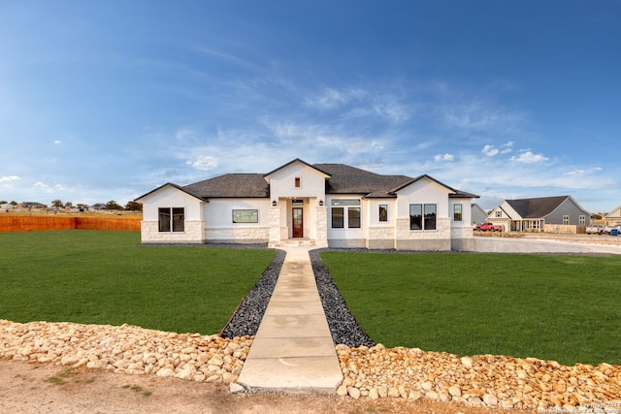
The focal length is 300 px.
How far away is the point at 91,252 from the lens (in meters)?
17.2

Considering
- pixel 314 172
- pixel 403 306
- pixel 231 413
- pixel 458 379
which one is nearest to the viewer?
pixel 231 413

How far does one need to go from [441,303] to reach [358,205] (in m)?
14.2

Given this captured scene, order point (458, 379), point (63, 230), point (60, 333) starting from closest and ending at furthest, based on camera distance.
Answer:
point (458, 379) < point (60, 333) < point (63, 230)

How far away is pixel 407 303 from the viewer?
794 centimetres

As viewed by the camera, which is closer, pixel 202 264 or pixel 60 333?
pixel 60 333

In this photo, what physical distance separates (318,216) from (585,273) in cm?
1397

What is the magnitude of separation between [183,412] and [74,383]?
6.31 feet

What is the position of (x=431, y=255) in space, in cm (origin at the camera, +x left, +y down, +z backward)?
(-666, 268, -1670)

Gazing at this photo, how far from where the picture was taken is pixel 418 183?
20.9 metres

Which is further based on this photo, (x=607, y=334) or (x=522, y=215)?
(x=522, y=215)

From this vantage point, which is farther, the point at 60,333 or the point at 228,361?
the point at 60,333

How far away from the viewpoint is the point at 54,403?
148 inches

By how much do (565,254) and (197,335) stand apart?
21816mm

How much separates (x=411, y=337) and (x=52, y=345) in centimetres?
651

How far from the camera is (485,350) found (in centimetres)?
526

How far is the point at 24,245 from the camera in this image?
810 inches

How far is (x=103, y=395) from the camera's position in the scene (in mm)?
3961

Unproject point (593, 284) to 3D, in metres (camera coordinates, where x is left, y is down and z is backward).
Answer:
(-9.57, 2.63, -10.25)

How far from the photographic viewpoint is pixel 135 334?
5.78m

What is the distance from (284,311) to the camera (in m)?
7.47

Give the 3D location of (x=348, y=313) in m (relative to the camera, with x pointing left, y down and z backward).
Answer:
(-0.93, 2.60, -7.39)

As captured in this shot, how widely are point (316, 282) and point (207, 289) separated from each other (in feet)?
12.0
